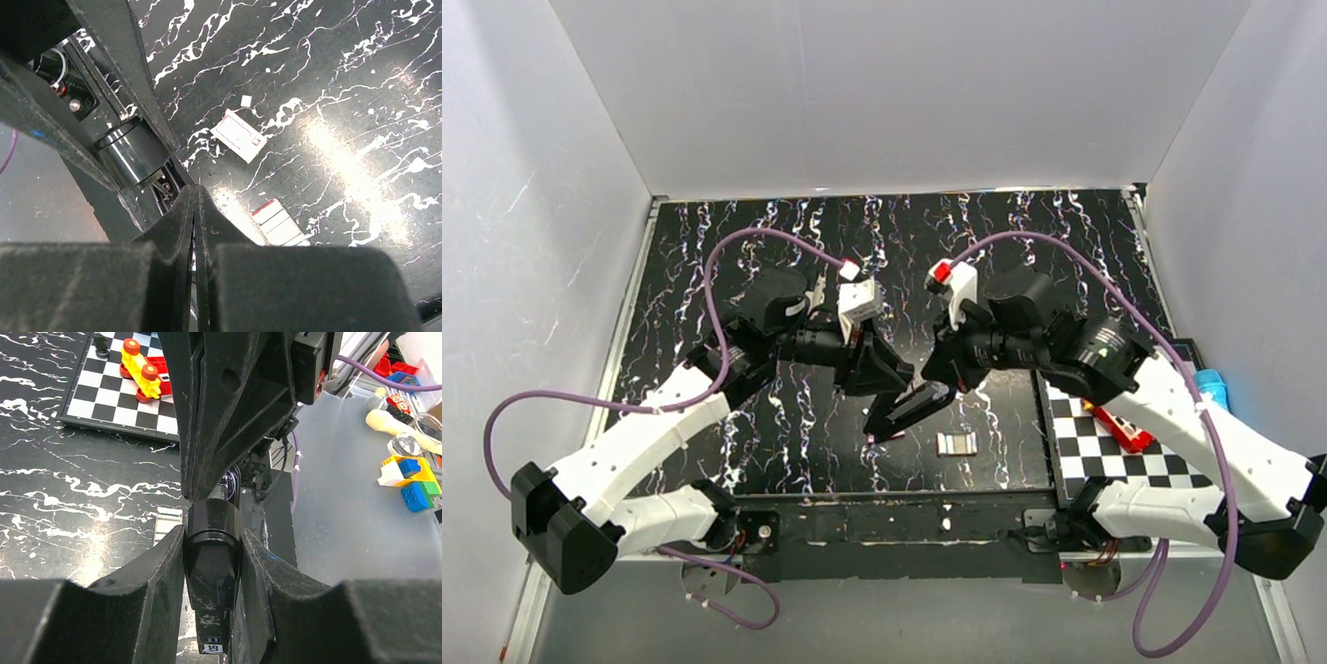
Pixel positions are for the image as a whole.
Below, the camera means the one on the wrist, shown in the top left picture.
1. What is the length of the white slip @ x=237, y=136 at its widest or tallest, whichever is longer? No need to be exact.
I'd guess 0.06 meters.
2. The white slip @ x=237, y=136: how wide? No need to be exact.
Maybe 0.04 meters.
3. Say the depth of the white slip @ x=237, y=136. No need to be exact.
It's 0.40 meters away.
